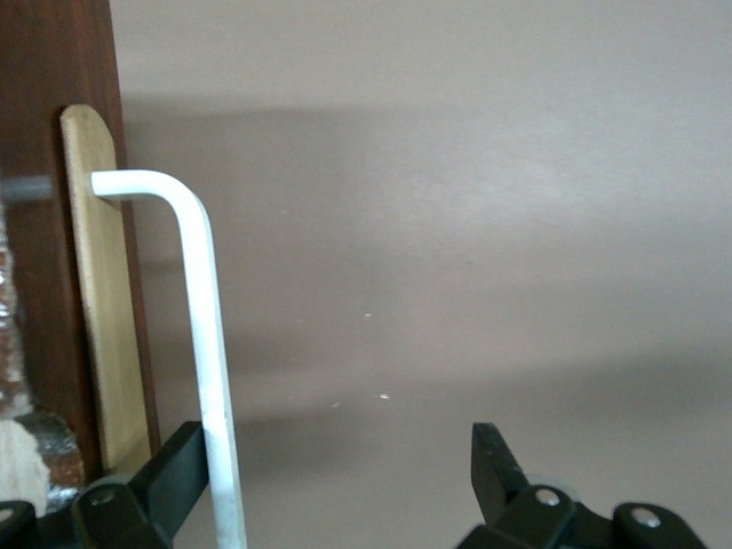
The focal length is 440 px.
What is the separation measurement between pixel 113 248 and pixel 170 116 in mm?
171

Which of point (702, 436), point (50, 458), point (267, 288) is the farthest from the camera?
point (702, 436)

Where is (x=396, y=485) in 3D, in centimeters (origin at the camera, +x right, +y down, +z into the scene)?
(1.8, 13.9, 29.7)

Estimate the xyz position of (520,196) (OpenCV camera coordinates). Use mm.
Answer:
(102, -56, 298)

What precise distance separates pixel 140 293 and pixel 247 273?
0.416 ft

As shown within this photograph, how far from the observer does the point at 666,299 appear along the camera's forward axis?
30.9 centimetres

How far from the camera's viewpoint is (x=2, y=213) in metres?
0.111

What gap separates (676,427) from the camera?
31.2cm

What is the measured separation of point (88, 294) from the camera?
0.131 meters

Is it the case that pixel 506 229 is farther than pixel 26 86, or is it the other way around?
pixel 506 229

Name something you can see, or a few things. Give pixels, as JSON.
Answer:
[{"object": "handle bar", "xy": [212, 343]}]

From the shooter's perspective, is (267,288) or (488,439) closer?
(488,439)

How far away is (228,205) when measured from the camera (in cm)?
28.2

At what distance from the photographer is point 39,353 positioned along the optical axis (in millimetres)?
117

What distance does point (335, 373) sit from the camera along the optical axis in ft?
0.955

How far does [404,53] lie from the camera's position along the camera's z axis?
0.947 feet

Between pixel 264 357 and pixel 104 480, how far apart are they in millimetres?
161

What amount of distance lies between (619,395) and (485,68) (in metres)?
0.243
